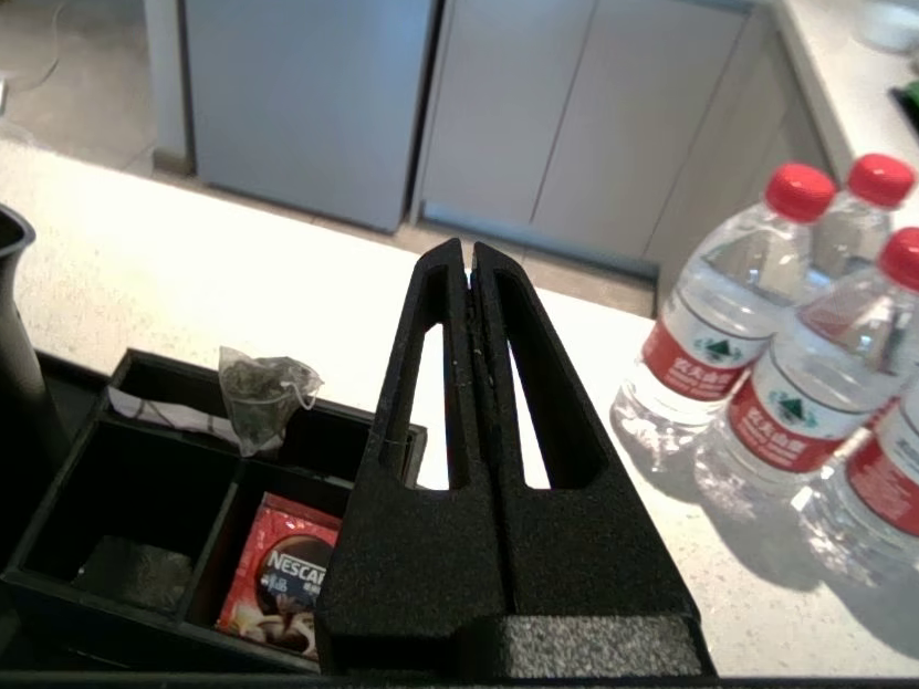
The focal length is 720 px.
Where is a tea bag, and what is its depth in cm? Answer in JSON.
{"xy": [264, 393], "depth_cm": 33.0}
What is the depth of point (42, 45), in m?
2.60
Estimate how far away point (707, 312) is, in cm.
41.9
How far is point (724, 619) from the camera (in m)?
0.39
